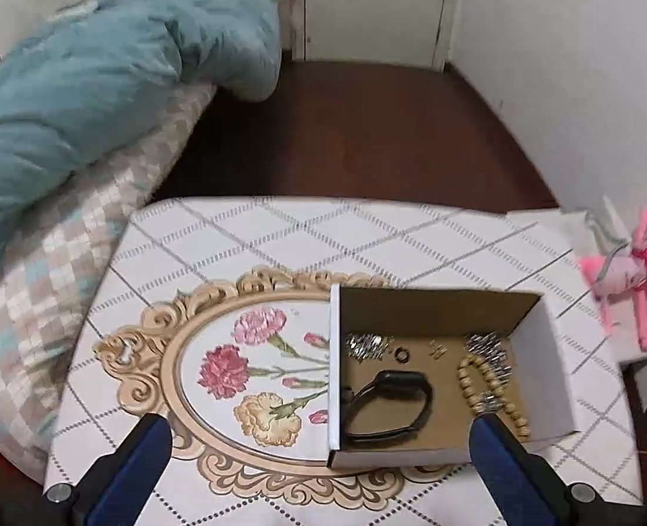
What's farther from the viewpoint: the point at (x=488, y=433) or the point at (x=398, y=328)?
The point at (x=398, y=328).
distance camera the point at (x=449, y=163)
50.9 inches.
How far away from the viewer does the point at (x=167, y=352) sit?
11.6 inches.
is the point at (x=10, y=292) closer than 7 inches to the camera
No.
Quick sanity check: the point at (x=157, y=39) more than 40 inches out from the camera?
No.
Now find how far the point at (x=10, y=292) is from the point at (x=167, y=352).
8.2 inches.
